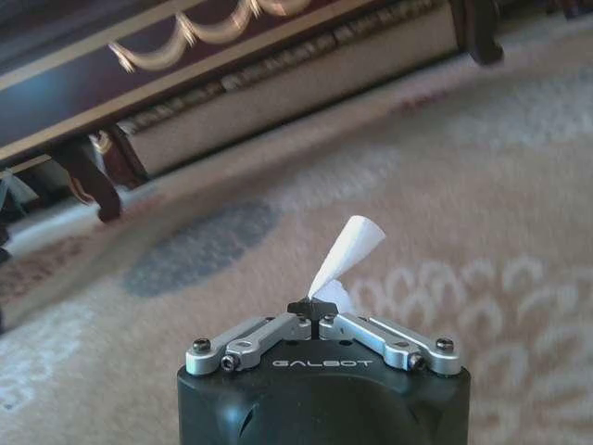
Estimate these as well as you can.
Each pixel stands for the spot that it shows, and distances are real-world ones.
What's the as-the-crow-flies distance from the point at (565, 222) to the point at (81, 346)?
Roughly 71.0 cm
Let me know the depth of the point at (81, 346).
Roughly 58.8 cm
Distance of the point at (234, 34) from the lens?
Roughly 56.0 cm
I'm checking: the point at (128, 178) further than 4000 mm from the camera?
No
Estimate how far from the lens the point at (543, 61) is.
Roughly 105.9 cm
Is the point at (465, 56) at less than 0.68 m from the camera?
No
